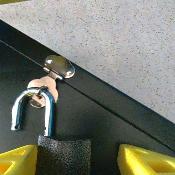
- Robot self-check: advance 20 millimeters in gripper direction; still short of the silver hasp located at (59, 67)?
- Yes.
- Where do I need to move, side to side and up and down, to be pointing at the silver hasp located at (59, 67) in mm? Answer in a sentence.
- To line the gripper up with the silver hasp located at (59, 67), it should move 13 millimeters left and 43 millimeters up.
- How far away is the dark textured padlock located at (64, 160) from the hand's fingertips in mm? Answer in a sentence.
- The gap between the jaw tips and the dark textured padlock located at (64, 160) is about 14 millimeters.
